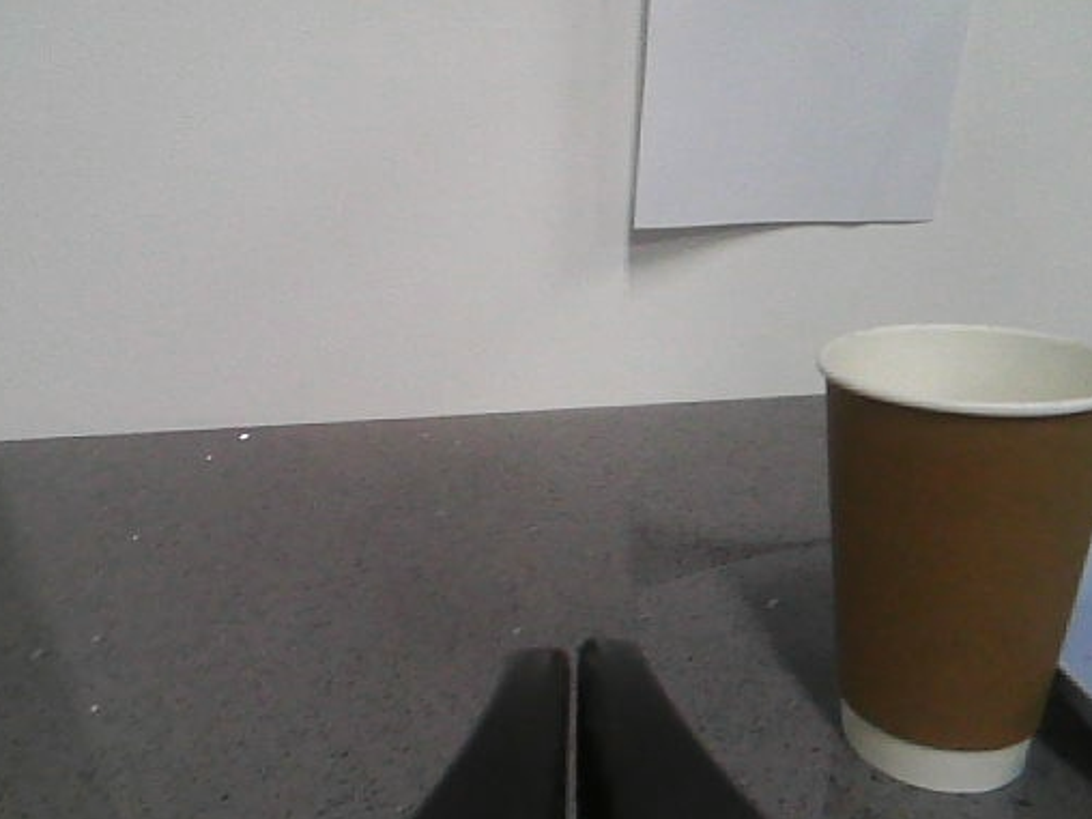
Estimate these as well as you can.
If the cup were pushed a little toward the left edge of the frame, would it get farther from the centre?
no
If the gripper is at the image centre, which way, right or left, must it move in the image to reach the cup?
right
